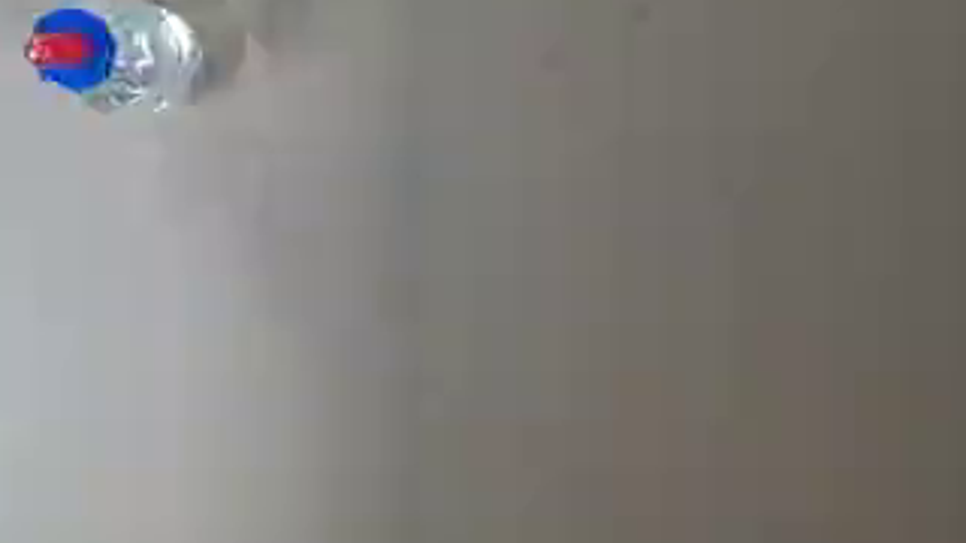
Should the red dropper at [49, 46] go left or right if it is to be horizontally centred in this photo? right
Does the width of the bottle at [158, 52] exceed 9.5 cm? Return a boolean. false
